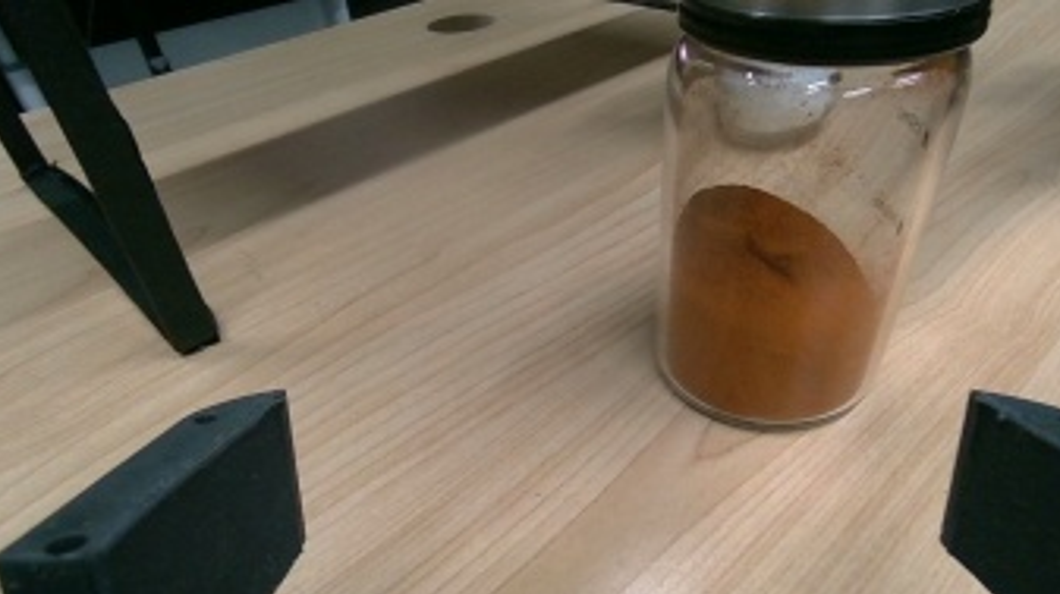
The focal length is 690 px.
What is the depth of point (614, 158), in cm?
28.0
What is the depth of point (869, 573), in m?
0.134
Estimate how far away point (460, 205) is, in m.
0.258
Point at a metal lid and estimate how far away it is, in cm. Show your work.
Position in the image: (863, 33)
Edges: (690, 31), (982, 31)
Size in pixels = 982 − 690 = 292 px
True size ≈ 4.8 cm
Distance = focal length × true size / size in pixels = 690 × 4.8 / 292 = 11.3 cm
